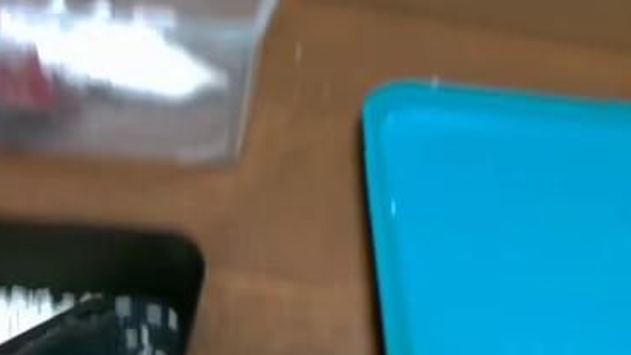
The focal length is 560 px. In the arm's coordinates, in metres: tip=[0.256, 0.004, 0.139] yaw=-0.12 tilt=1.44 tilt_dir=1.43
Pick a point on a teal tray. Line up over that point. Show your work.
Teal tray: pixel (573, 215)
Spot straight below the gripper: below the image
Error right in the image ≈ 0.151 m
Error up in the image ≈ 0.217 m
Image right, in the arm's axes = (cos(yaw), sin(yaw)) = (cos(-0.12), sin(-0.12)) = (0.993, -0.120)
Image up, in the arm's axes = (-sin(yaw), cos(yaw)) = (0.120, 0.993)
Move = error right × image right + error up × image up = 0.151 × (0.993, -0.120) + 0.217 × (0.120, 0.993) = (0.176, 0.197) m
Goal = tip + move = (0.256, 0.004) + (0.176, 0.197) = (0.432, 0.201) m
Distance to move = √(0.176² + 0.197²) = 0.264 m
Lined up before the move (within 0.02 m)? 0.264 ≥ 0.02, so no
